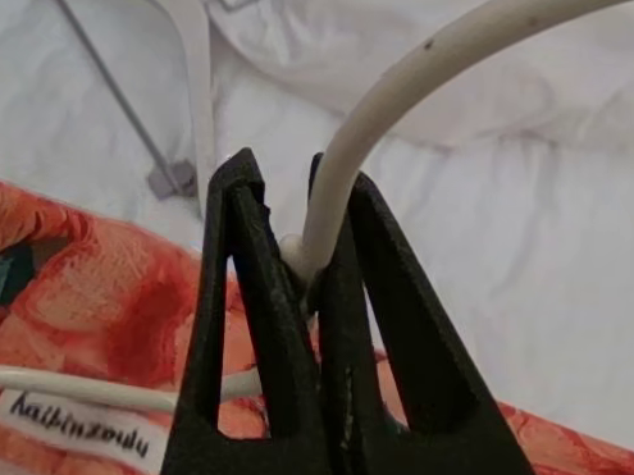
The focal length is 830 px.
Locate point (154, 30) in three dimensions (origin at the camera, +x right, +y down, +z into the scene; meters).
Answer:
(-0.196, -0.248, 0.961)

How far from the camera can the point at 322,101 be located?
38.09 inches

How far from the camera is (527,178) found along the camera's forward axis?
0.991 meters

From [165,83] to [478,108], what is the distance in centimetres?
35.7

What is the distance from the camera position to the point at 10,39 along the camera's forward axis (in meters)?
0.916

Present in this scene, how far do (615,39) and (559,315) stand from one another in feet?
0.995

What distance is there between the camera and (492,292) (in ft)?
2.942

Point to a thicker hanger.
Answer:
[190,23]

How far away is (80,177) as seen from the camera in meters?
0.854

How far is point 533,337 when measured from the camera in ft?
2.885

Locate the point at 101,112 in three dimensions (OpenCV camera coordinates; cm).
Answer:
(-24.3, -14.1, 90.1)

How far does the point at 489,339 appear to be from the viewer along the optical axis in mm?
863

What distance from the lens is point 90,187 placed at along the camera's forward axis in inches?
33.40
